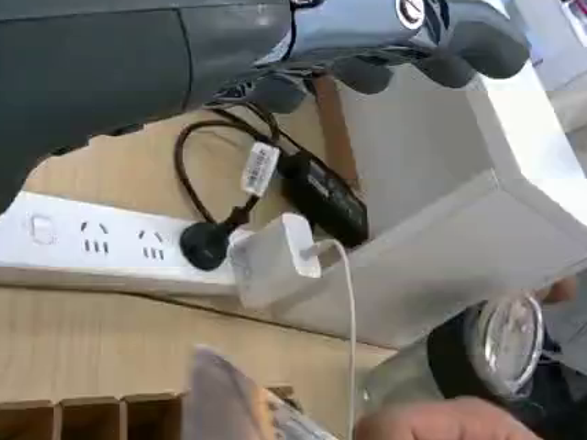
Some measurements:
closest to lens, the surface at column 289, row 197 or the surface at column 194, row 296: The surface at column 194, row 296.
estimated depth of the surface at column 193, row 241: 47.0 centimetres.
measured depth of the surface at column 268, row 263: 48.3 centimetres.
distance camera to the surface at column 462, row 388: 52.1 centimetres.
